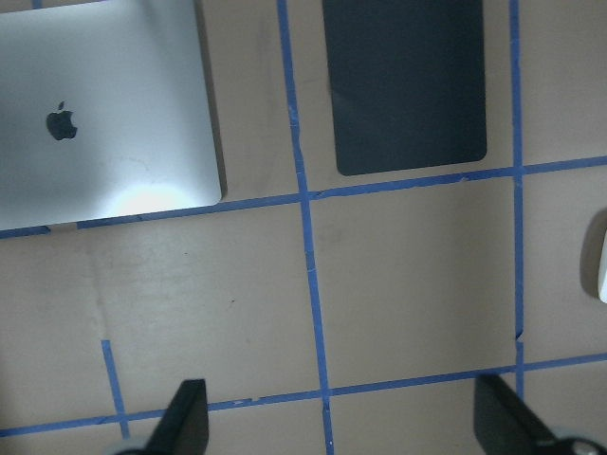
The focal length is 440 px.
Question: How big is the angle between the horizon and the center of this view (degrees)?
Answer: approx. 78 deg

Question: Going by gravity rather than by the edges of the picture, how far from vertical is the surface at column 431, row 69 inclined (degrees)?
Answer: approx. 89 deg

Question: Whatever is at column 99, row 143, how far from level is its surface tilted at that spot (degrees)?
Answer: approx. 1 deg

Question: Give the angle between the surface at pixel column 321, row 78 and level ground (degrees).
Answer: approx. 0 deg

